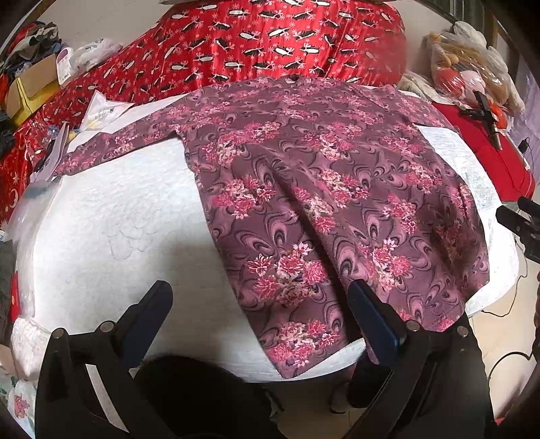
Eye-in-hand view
Guess how far the point at (191, 364) is from the lens. Use centimeters. -> Its depth is about 15.5cm.
Guess how far the point at (342, 193) is from the lens. Use centimeters. -> Its depth is about 22.3cm.
Guess how far the point at (353, 141) is from the lens. Use centimeters. -> Its depth is about 26.8cm.
Guess how far the point at (432, 244) is from the lens. Use centimeters. -> Its depth is about 18.7cm.
Guess how far the point at (294, 97) is from the lens. Use centimeters. -> Its depth is about 35.7cm.
Guess how far the point at (108, 217) is from the lens. Use centimeters. -> Its depth is about 22.9cm.
